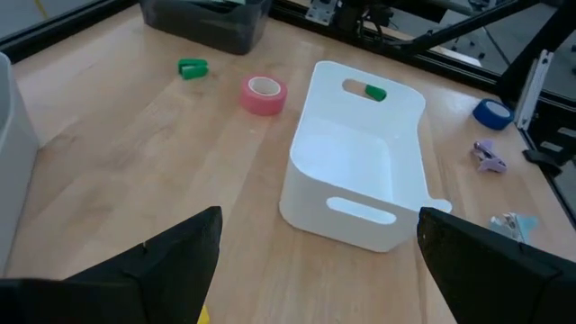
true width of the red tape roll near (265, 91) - 6 centimetres
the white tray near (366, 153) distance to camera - 38 centimetres
